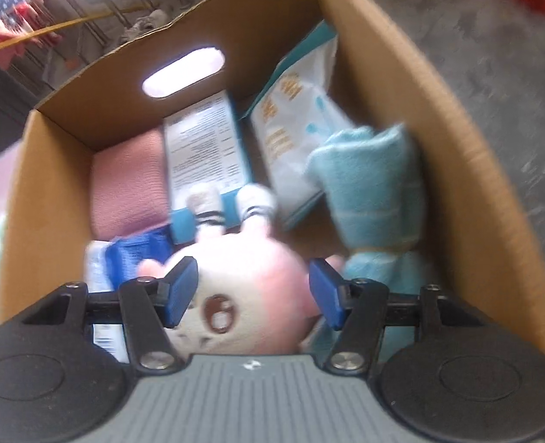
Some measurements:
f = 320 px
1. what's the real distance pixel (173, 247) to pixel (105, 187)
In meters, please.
0.097 m
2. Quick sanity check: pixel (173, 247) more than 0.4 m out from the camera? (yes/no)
No
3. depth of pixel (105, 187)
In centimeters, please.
26.5 cm
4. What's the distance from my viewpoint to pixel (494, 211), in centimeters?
9.5 cm
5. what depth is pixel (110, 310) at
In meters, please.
0.079 m
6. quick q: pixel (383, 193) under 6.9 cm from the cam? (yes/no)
No
